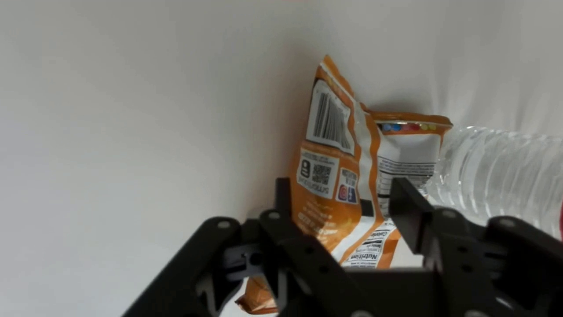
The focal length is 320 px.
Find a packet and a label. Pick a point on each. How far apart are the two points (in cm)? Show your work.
Packet: at (366, 146), depth ≈ 18.8 cm
Label: at (317, 170), depth ≈ 16.1 cm
Difference in the image plane ≈ 3.4 cm
Depth difference = 18.8 − 16.1 = 2.7 cm
Straight-line distance = √(difference in the image plane² + depth difference²) = √(3.4² + 2.7²) = 4.3 cm
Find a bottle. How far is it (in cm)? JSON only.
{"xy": [497, 177], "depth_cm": 19.6}
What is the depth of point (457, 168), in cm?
22.1
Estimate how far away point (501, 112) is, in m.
0.28
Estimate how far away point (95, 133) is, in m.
0.16
